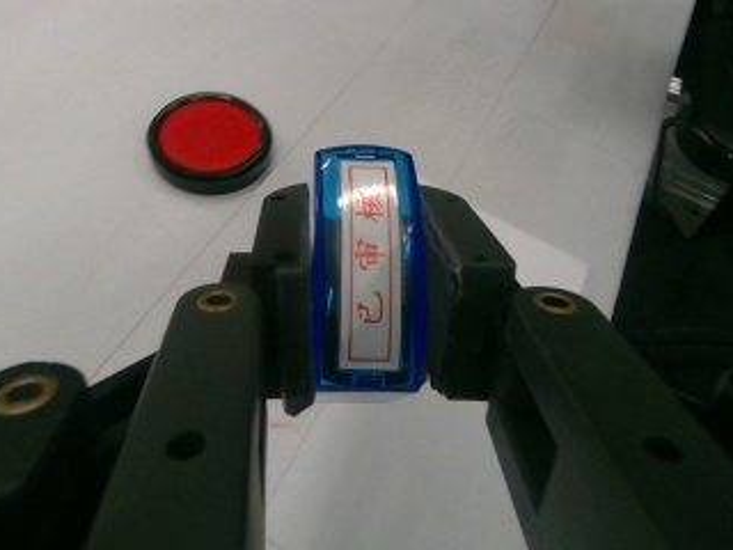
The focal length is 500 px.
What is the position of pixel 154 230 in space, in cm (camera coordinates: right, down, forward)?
(-10.9, -2.3, 24.6)

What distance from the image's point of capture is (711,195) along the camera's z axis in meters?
1.25

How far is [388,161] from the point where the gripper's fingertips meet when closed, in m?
0.02

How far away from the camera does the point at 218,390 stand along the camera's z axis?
60mm

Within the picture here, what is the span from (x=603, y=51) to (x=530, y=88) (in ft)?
0.30

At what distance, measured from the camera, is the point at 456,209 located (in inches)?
4.27

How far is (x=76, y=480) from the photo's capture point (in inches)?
2.28

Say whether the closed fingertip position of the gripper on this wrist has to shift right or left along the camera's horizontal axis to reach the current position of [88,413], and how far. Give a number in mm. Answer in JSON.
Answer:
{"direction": "left", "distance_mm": 32}

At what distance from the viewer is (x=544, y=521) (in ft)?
0.23

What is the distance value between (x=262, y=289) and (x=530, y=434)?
5.0 centimetres

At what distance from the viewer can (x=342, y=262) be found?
10.1cm

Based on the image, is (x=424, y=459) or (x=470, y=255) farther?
(x=424, y=459)

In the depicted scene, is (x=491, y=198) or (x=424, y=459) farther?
(x=491, y=198)

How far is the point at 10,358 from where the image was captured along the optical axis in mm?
201

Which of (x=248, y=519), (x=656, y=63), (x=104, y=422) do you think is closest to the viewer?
(x=248, y=519)

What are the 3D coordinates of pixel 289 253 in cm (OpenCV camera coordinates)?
(-1.4, -0.4, 8.8)

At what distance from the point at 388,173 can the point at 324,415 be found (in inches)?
5.42

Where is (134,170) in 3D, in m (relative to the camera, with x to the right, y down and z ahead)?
(-0.128, -0.057, 0.263)

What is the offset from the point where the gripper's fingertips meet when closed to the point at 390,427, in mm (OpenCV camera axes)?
(15, 71, 111)

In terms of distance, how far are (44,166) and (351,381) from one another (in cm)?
24.2

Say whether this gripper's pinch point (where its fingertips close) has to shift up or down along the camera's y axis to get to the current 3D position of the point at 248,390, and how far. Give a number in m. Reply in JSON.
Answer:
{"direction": "down", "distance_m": 0.019}

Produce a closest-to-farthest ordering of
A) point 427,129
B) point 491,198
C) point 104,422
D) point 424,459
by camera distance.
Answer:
point 104,422, point 424,459, point 491,198, point 427,129

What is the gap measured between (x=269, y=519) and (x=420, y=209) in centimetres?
14.5

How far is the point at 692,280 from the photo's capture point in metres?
0.32

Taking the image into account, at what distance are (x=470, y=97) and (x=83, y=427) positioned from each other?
1.103ft

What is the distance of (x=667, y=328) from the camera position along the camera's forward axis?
27.8cm
